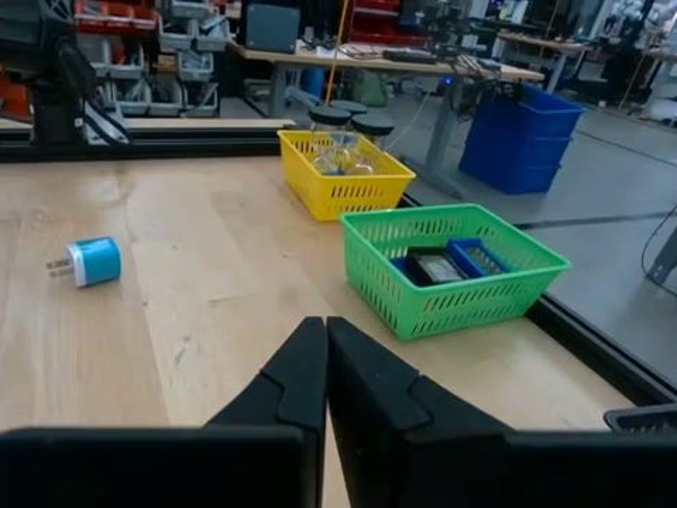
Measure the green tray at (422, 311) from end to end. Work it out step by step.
True span ≈ 16.9 cm
Edge pixels: (347, 279), (566, 260)
Span in pixels = sqrt((566 - 347)^2 + (279 - 260)^2) = 220 px
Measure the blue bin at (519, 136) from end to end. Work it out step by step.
True span ≈ 60.8 cm
Edge pixels: (497, 187), (538, 90)
Span in pixels = sqrt((538 - 497)^2 + (187 - 90)^2) = 105 px
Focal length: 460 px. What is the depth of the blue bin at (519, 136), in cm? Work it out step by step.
Distance from the camera = focal length * true span / span in pixels = 460 * 60.8 / 105 = 266.4 cm
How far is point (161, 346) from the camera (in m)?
0.309
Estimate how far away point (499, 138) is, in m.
2.816
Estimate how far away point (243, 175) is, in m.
0.582
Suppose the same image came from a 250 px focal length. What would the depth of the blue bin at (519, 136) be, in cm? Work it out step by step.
Distance from the camera = focal length * true span / span in pixels = 250 * 60.8 / 105 = 144.8 cm
